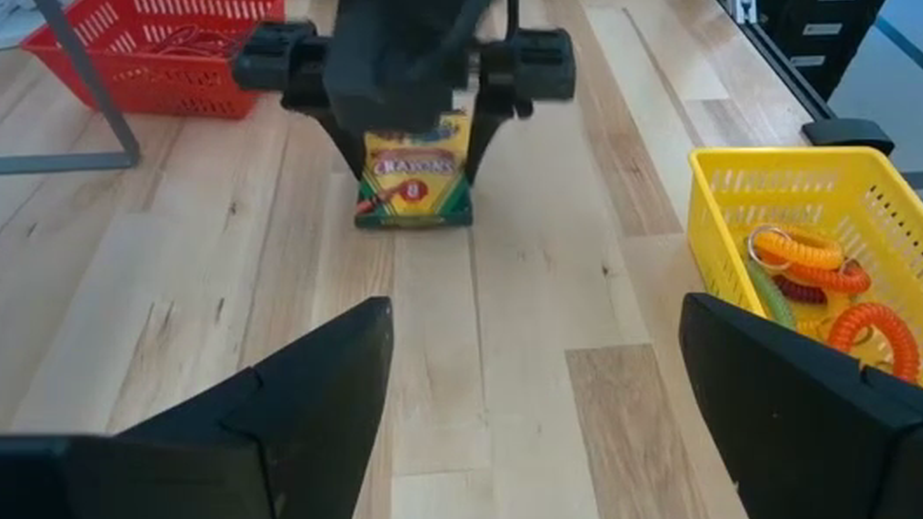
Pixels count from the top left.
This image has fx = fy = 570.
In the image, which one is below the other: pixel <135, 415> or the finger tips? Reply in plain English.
Pixel <135, 415> appears below the finger tips in the image.

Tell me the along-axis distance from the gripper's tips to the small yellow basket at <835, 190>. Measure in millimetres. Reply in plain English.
The small yellow basket at <835, 190> lies ahead of the gripper tips, along the gripper axis, by 219 mm.

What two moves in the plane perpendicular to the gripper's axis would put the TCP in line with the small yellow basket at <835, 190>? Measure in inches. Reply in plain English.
To center the small yellow basket at <835, 190> on the tool axis, the gripper moves 7.5 in to the right and 1.6 in down.

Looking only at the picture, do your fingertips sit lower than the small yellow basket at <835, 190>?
Yes.

